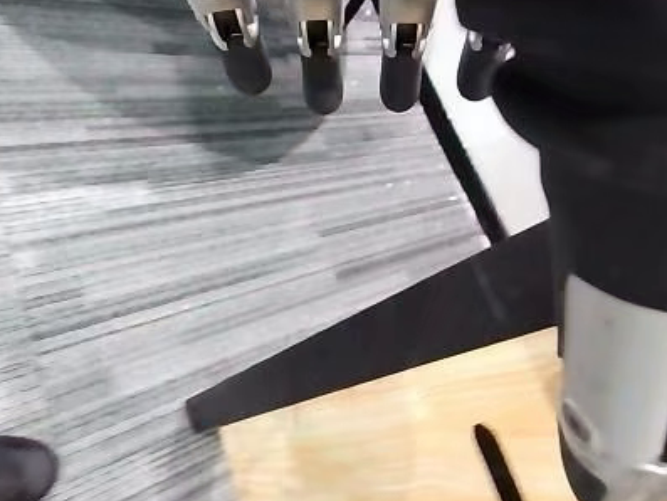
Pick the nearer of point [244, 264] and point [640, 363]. point [640, 363]
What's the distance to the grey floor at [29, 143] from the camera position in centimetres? ~66.6 cm
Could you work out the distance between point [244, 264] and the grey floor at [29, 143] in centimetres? ~30.7 cm
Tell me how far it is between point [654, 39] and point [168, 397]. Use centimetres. ~65.7 cm
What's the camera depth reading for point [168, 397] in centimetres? ~63.5 cm
